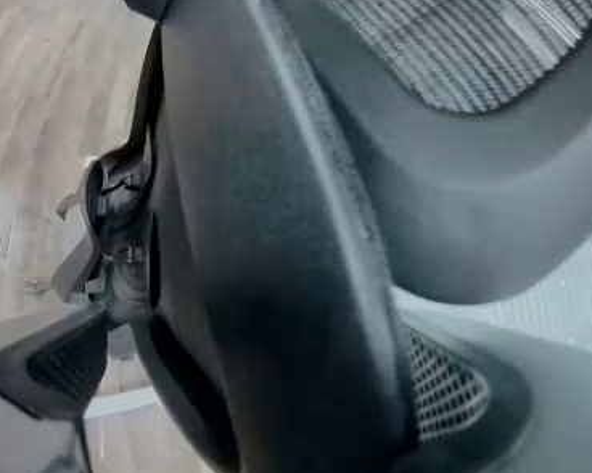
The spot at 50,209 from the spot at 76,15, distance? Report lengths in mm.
Straight line: 1267mm.

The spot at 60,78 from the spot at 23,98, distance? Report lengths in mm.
Straight line: 230mm.

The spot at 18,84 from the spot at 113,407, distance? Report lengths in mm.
Straight line: 1316mm.

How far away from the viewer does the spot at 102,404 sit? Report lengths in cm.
53.4cm.

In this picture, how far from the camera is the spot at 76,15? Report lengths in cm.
About 66.3cm from the camera.

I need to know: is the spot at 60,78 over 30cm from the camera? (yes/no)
yes

